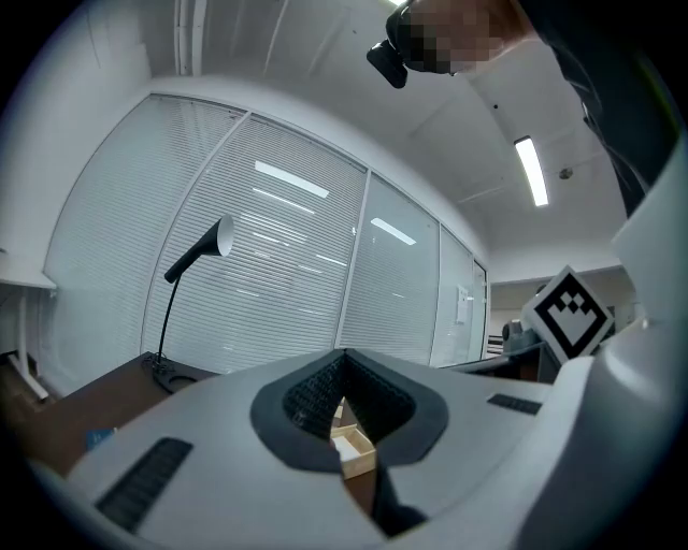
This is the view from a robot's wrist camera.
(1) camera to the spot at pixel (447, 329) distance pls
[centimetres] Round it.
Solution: around 159 centimetres
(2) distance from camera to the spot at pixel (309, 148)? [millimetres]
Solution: around 997 millimetres
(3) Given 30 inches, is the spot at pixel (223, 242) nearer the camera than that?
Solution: yes
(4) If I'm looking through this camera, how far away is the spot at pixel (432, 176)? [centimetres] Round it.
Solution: around 180 centimetres
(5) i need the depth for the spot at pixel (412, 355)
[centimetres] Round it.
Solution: around 127 centimetres
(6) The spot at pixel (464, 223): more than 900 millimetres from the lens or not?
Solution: yes
